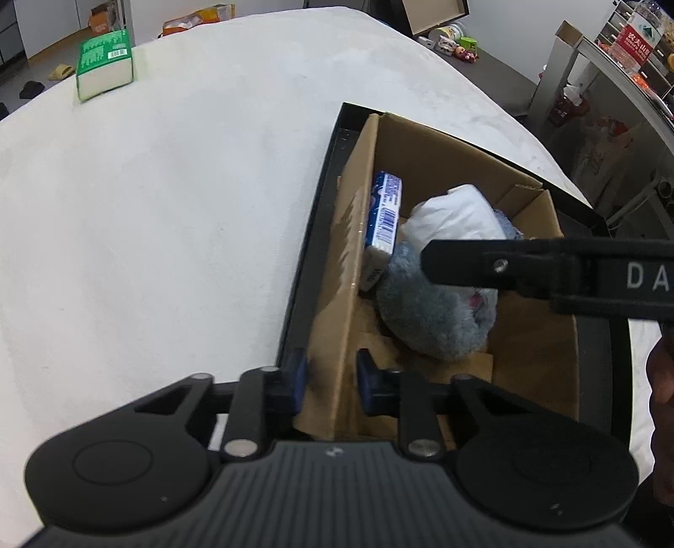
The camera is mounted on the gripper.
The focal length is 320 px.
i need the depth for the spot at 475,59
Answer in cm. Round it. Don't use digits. Sixty centimetres
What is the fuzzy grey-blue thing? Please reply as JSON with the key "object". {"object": "plush toy"}
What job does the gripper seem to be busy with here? Gripping the side of a cardboard box
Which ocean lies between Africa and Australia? The Indian Ocean
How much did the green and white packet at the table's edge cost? I can't tell its price from the photo.
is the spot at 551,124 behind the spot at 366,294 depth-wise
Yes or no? Yes
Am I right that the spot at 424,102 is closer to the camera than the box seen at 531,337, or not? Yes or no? No
